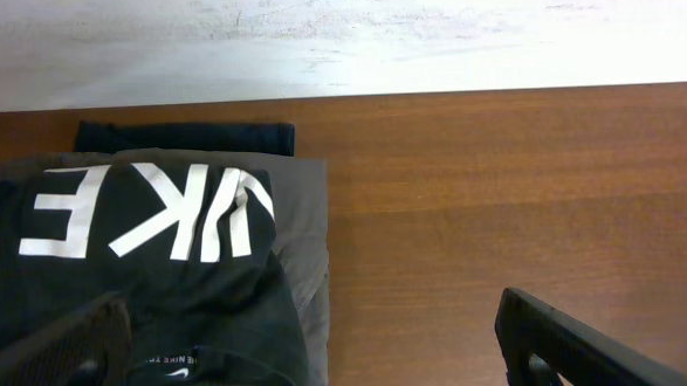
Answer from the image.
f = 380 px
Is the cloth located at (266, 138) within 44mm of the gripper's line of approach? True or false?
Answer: false
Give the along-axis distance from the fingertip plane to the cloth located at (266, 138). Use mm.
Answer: 333mm.
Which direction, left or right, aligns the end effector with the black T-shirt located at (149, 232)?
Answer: Hmm, left.
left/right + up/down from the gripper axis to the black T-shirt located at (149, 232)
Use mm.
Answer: Shift 125mm left and 91mm down.
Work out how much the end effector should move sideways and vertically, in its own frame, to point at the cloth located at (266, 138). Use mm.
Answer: Move 56mm left and 79mm down.
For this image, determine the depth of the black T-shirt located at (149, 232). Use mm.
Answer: Roughly 284mm from the viewpoint.
